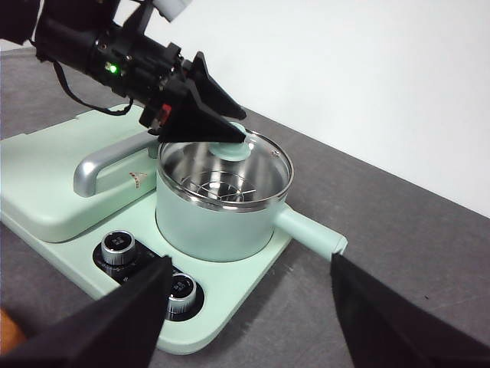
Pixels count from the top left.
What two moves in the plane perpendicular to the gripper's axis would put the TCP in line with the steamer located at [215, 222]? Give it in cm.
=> 3.7 to the left and 9.5 down
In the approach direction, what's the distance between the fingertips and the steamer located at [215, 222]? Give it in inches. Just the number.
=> 8.3
